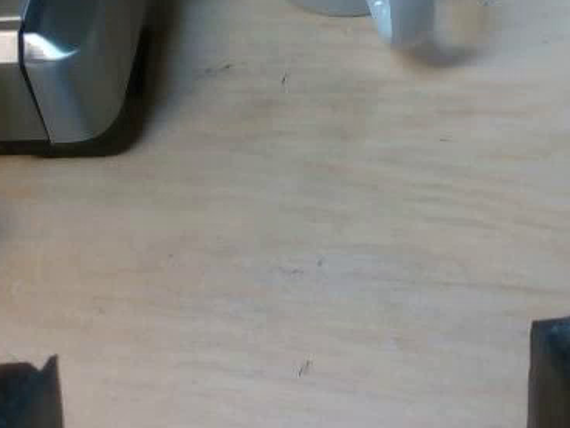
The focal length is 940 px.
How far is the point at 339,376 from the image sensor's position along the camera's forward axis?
292 millimetres

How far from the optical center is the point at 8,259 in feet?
1.114

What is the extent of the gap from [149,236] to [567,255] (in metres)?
0.140

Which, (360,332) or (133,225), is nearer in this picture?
(360,332)

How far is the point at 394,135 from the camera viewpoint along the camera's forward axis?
0.335 meters

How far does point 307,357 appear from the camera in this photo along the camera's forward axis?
29.8 centimetres

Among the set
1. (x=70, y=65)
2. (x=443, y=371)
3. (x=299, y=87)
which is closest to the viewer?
(x=443, y=371)

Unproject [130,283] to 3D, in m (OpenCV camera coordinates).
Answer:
(-0.053, 0.024, 0.325)

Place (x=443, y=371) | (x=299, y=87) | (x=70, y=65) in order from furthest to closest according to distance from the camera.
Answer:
1. (x=299, y=87)
2. (x=70, y=65)
3. (x=443, y=371)

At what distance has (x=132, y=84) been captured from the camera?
1.219 ft

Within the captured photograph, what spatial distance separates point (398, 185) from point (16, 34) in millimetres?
139

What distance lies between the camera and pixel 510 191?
1.030ft

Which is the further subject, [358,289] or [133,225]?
[133,225]

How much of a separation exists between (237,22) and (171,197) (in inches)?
3.29

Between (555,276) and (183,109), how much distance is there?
0.151 m

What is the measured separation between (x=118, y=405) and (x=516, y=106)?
16.8 cm

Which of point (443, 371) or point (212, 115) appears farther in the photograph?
point (212, 115)

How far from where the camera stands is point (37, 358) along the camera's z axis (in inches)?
12.43

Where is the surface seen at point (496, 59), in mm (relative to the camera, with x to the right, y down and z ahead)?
(76, -56, 343)

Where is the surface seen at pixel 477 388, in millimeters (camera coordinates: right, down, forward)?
(57, 51, 282)

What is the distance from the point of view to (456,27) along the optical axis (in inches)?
13.95

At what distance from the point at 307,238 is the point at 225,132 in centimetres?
5.7

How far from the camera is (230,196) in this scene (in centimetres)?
33.5
